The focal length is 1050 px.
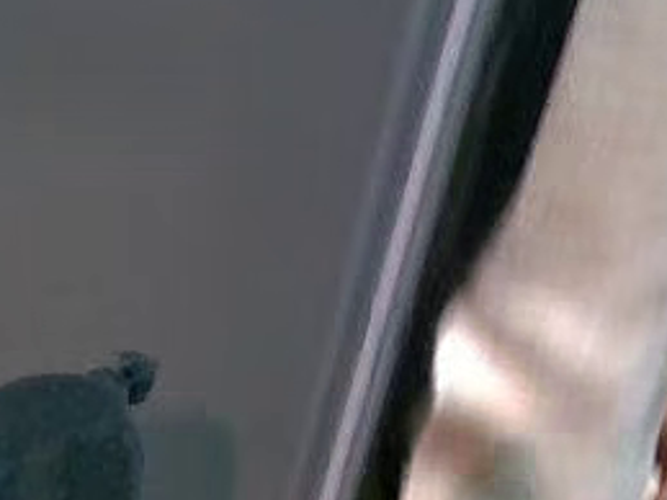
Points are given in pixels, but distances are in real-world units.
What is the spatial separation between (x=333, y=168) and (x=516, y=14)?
0.140 feet

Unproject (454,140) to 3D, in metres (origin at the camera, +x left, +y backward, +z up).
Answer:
(-0.020, -0.173, 0.018)

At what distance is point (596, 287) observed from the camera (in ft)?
0.577

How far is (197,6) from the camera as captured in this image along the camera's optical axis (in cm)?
18.8

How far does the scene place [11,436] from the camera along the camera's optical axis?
3.07 inches

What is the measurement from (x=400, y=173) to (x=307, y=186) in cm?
1.8

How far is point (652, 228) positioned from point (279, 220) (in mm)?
67

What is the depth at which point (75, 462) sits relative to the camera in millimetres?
82

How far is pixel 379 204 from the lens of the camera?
0.613 feet

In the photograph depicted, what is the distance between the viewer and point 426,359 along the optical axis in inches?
7.52

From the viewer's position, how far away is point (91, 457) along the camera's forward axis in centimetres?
8.5

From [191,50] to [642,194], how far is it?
0.270 feet

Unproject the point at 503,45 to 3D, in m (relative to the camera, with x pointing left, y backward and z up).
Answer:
(-0.027, -0.167, 0.032)

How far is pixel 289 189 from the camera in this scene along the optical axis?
0.631 feet

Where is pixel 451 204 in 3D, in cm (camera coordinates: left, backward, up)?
(-2.0, -17.9, 0.7)

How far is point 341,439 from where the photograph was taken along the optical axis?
206mm
